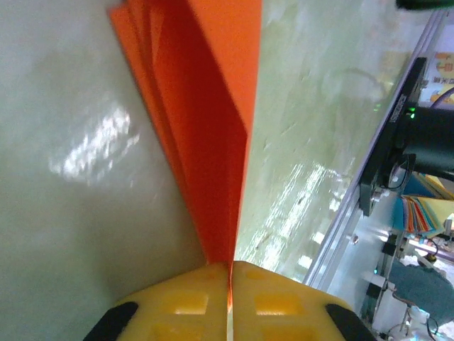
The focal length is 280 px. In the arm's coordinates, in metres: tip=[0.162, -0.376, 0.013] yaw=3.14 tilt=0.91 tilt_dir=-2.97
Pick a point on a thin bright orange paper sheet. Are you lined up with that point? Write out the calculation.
Thin bright orange paper sheet: at (191, 50)
Spot straight below the gripper: (230, 257)
Error right in the image ≈ -0.015 m
Error up in the image ≈ 0.065 m
Image right, in the arm's axes = (cos(yaw), sin(yaw)) = (cos(3.14), sin(3.14)) = (-1.000, 0.002)
Image up, in the arm's axes = (-sin(yaw), cos(yaw)) = (-0.002, -1.000)
Move = error right · image right + error up · image up = -0.015 · (-1.000, 0.002) + 0.065 · (-0.002, -1.000) = (0.015, -0.065) m
Target = tip + move = (0.162, -0.376) + (0.015, -0.065) = (0.177, -0.441) m
Distance to move = √(0.015² + (-0.065)²) = 0.067 m
Lined up (within 0.02 m)? 0.067 ≥ 0.02, so no
